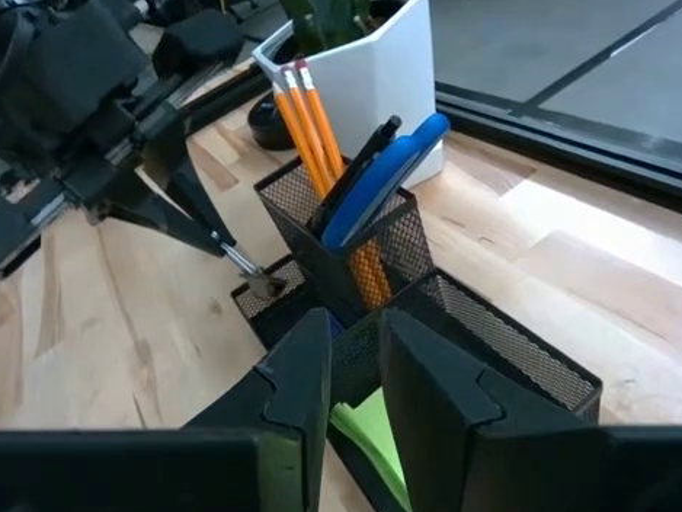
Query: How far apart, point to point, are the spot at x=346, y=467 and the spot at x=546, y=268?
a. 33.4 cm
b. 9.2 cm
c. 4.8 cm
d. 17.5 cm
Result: d.
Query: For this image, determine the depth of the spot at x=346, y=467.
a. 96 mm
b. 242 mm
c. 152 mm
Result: b.
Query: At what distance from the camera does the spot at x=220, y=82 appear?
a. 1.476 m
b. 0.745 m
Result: b.
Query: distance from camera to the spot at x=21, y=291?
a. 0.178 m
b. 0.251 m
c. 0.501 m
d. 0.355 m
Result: c.
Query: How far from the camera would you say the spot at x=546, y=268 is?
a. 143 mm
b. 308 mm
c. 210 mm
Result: b.
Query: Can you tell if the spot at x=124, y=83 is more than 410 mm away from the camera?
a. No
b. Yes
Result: a.
